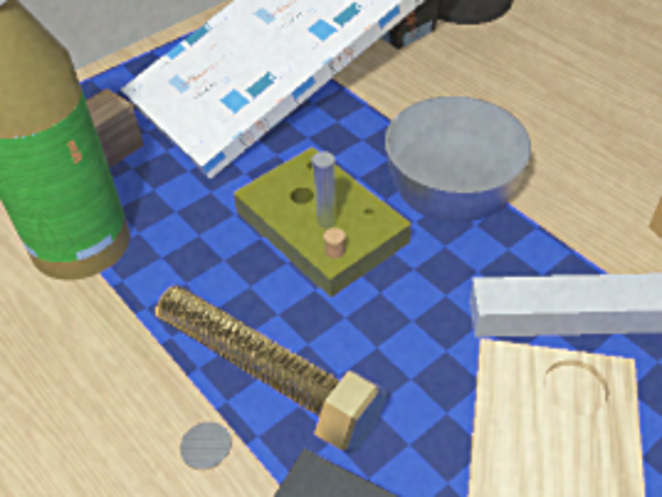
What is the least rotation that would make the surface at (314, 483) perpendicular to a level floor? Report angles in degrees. 90°
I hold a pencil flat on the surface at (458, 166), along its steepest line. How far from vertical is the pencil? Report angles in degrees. 90°
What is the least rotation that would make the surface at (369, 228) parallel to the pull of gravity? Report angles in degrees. 89°
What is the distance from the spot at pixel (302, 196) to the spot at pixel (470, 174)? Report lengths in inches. 4in
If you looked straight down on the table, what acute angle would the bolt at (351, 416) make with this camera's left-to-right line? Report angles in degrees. 36°
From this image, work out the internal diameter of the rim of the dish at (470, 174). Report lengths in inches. 3in
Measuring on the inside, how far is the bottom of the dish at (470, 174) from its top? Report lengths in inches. 1in
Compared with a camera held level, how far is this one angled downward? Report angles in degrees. 49°
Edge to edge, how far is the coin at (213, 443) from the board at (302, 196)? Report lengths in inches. 3in
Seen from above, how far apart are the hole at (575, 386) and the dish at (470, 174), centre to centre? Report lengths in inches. 6in
